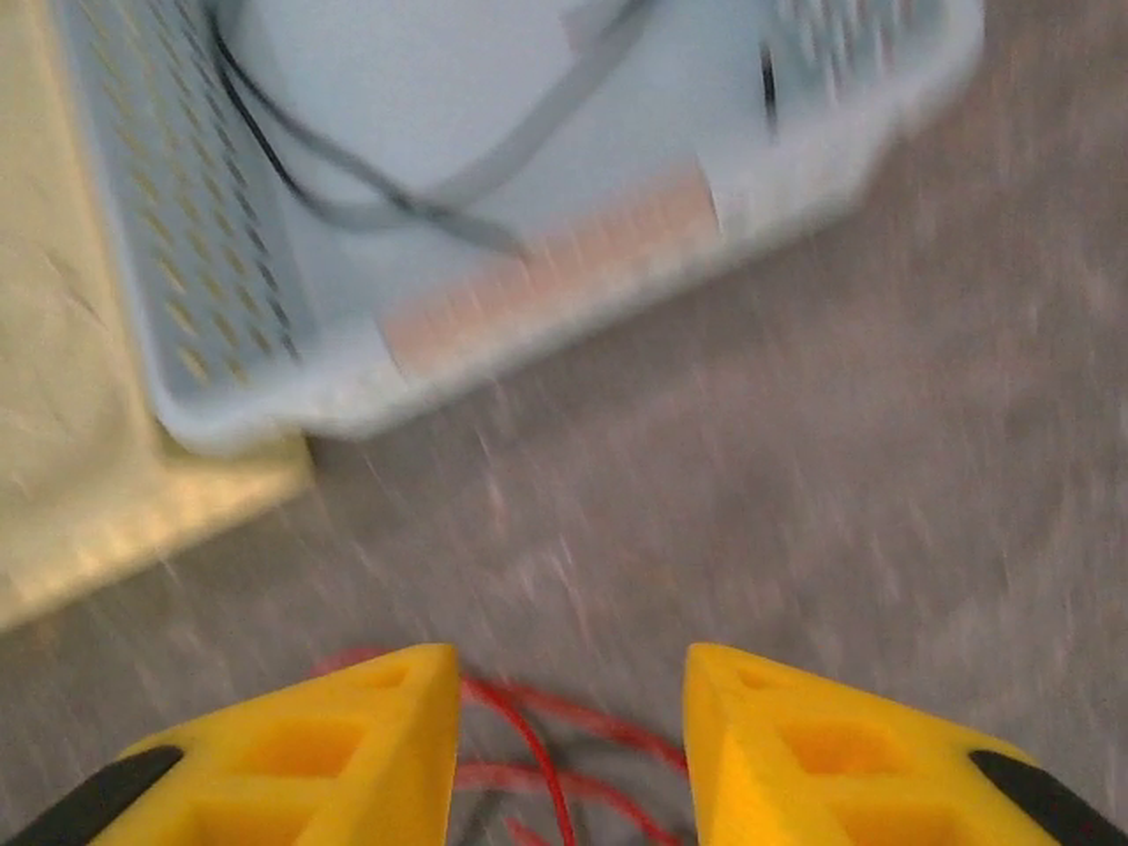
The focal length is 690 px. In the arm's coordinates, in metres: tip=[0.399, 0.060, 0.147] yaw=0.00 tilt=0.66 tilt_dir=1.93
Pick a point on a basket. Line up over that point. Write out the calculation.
Basket: pixel (279, 321)
Spot straight below the gripper: (682, 591)
Offset right in the picture ≈ -0.129 m
Offset up in the picture ≈ 0.089 m
Picture right, in the arm's axes = (cos(yaw), sin(yaw)) = (cos(0.00), sin(0.00)) = (1.000, 0.000)
Picture up, in the arm's axes = (-sin(yaw), cos(yaw)) = (0.000, 1.000)
Move = offset right × picture right + offset up × picture up = -0.129 × (1.000, 0.000) + 0.089 × (0.000, 1.000) = (-0.129, 0.089) m
Target = tip + move = (0.399, 0.060) + (-0.129, 0.089) = (0.270, 0.149) m
Distance to move = √((-0.129)² + 0.089²) = 0.157 m
Lined up already (within 0.02 m)? 0.157 ≥ 0.02, so no
